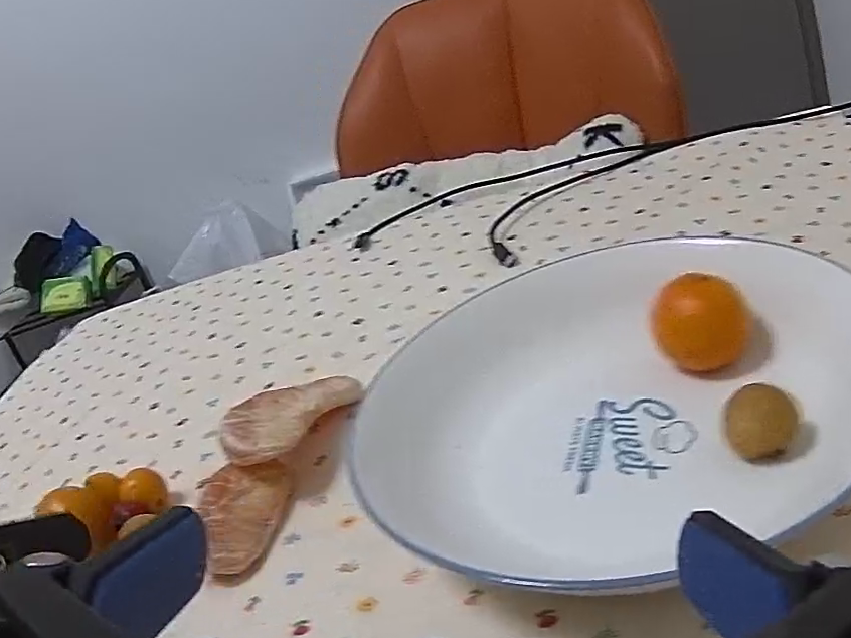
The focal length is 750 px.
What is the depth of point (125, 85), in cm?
177.6
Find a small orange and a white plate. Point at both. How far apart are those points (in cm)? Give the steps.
Small orange: pixel (699, 313), depth ≈ 28.5 cm
White plate: pixel (481, 459), depth ≈ 29.9 cm
Gap in the image plane ≈ 10.4 cm
Depth gap = 29.9 - 28.5 = 1.4 cm
Straight-line distance = sqrt(gap in the image plane^2 + depth gap^2) = sqrt(10.4^2 + 1.4^2) = 10.5 cm
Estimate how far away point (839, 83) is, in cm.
152.7
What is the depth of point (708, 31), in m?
1.612
